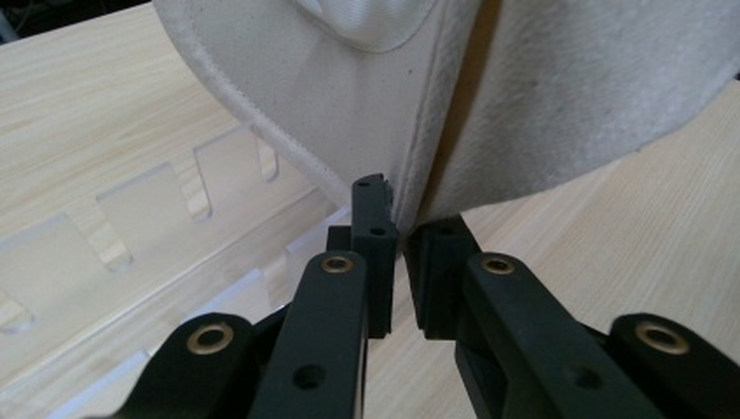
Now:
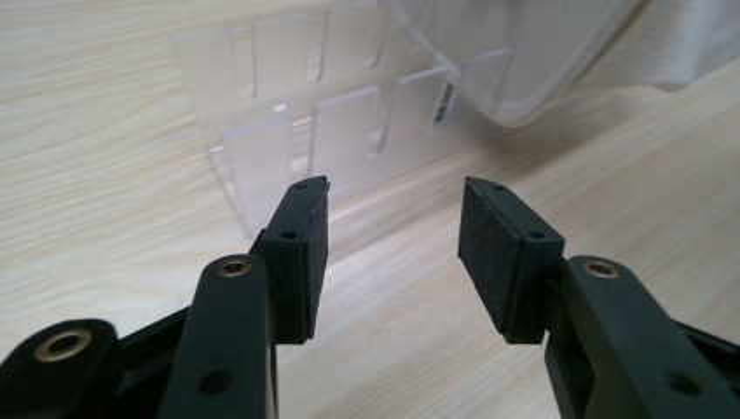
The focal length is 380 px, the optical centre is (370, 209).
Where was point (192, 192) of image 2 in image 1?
out of view
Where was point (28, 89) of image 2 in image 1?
out of view
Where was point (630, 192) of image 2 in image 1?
hidden
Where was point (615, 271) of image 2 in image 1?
on the gripper
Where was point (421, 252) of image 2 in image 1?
out of view
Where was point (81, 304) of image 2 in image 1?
out of view
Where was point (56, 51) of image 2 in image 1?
out of view
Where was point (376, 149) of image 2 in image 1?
hidden
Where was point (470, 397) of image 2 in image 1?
out of view
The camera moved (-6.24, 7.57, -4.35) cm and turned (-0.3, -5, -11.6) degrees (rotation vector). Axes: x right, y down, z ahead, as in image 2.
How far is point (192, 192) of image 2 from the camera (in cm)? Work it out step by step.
Same point in image 1: out of view, so can't triangulate
Depth by eye ≈ 19.4 cm
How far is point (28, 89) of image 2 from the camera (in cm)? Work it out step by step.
Same point in image 1: out of view, so can't triangulate
Depth by eye ≈ 22.4 cm
